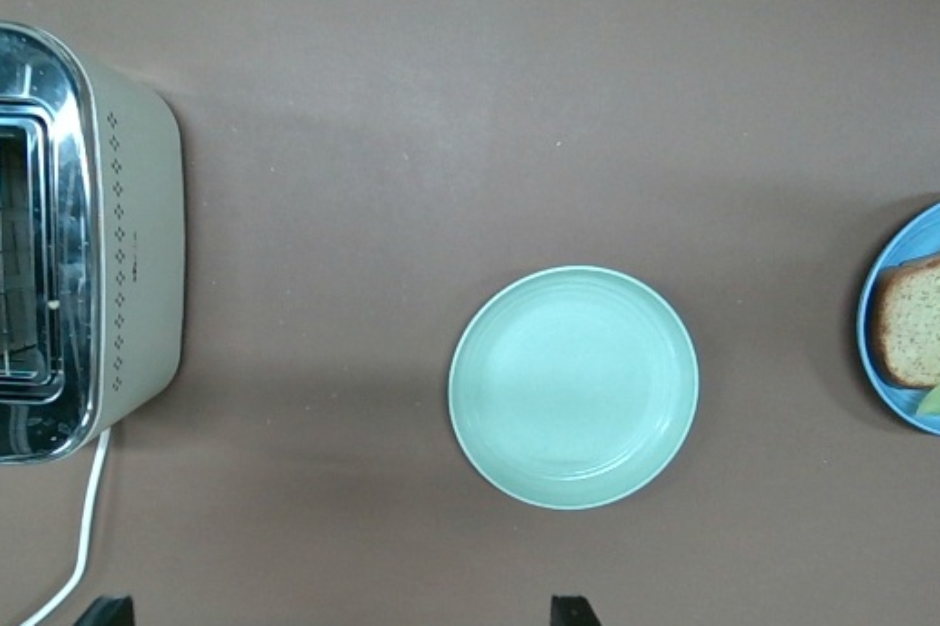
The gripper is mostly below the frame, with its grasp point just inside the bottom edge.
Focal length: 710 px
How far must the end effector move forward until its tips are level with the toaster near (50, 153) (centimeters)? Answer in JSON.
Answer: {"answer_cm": 22.9}
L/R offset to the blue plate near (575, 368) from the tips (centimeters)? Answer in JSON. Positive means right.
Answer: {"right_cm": 16.1}
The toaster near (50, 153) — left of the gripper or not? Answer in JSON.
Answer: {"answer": true}
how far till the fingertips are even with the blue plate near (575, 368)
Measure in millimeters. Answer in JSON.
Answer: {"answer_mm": 413}
